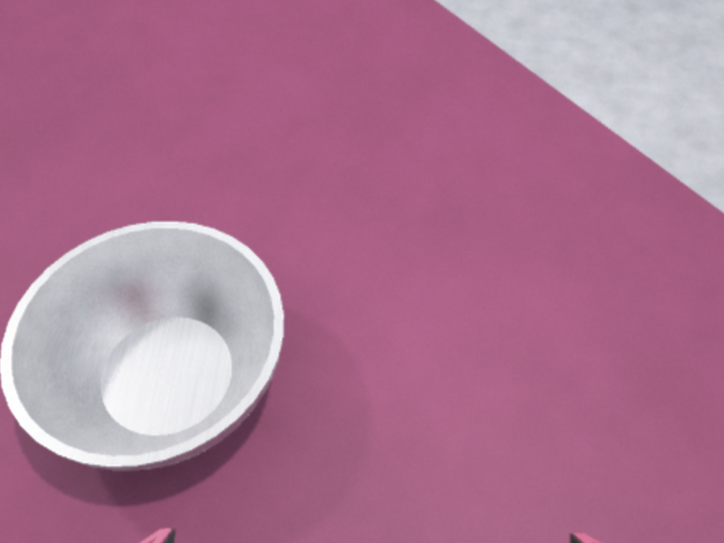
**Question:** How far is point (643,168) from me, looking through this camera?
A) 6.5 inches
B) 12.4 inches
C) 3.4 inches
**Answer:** B

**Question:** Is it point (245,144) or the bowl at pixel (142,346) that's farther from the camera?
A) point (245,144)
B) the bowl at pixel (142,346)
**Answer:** A

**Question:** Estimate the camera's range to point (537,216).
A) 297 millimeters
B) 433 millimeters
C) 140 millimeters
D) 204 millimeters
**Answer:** A

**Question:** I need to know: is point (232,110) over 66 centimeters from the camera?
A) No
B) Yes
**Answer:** A

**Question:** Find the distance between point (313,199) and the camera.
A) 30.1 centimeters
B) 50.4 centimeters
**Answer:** A

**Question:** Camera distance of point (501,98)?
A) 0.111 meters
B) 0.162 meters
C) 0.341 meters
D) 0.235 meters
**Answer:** C

